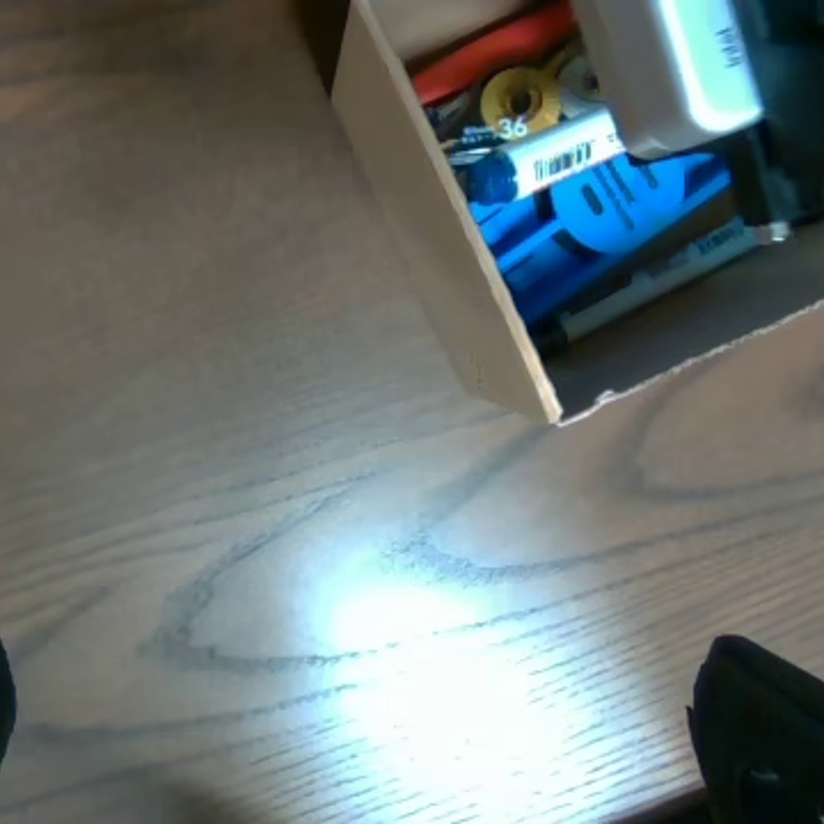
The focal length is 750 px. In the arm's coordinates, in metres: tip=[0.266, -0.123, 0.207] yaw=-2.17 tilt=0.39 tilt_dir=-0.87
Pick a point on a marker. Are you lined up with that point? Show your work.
Marker: at (557, 152)
Where the gripper would land: (286, 449)
Offset right in the image: about 0.094 m
Offset up in the image: about 0.114 m
Image right, in the arm's axes = (cos(yaw), sin(yaw)) = (cos(-2.17), sin(-2.17)) = (-0.564, -0.826)
Image up, in the arm's axes = (-sin(yaw), cos(yaw)) = (0.826, -0.564)
Move = offset right * image right + offset up * image up = 0.094 * (-0.564, -0.826) + 0.114 * (0.826, -0.564) = (0.041, -0.142) m
New position = tip + move = (0.266, -0.123) + (0.041, -0.142) = (0.307, -0.265) m
Length of the move = sqrt(0.041^2 + (-0.142)^2) = 0.148 m
Lined up (within 0.02 m)? 0.148 >= 0.02, so no
